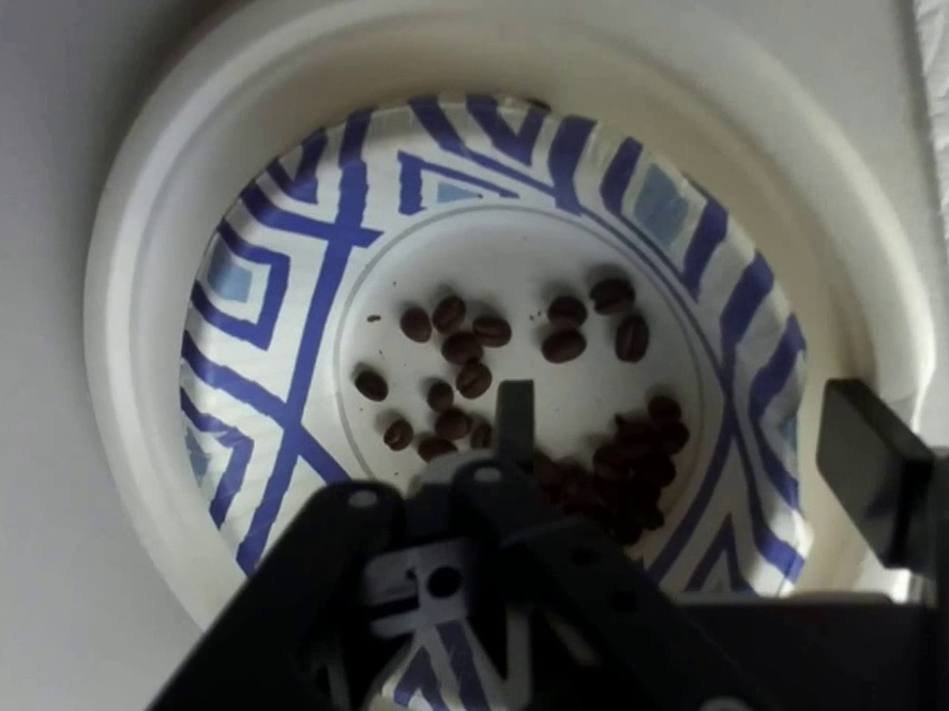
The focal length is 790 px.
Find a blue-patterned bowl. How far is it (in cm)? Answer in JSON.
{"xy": [473, 195], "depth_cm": 17.9}
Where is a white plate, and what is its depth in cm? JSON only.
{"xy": [521, 18], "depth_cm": 17.1}
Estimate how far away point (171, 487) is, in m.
0.230
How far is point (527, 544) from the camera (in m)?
0.097
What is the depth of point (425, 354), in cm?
20.1
